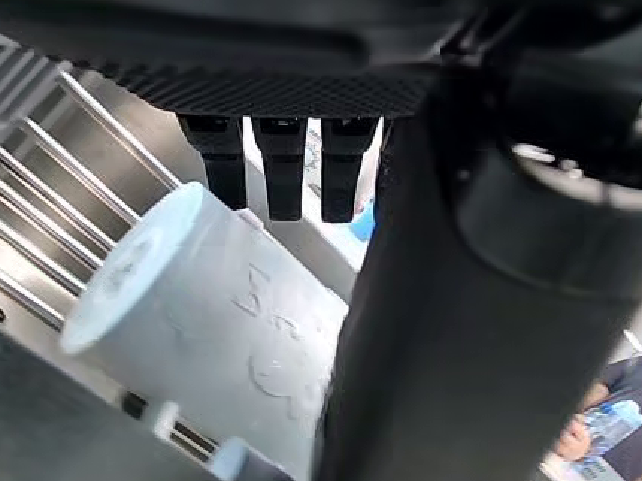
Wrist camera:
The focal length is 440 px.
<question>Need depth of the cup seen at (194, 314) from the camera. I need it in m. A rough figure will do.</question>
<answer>0.11 metres.</answer>
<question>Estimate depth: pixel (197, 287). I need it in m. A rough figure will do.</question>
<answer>0.11 metres.</answer>
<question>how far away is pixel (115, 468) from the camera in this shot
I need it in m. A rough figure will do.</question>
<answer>0.07 metres.</answer>
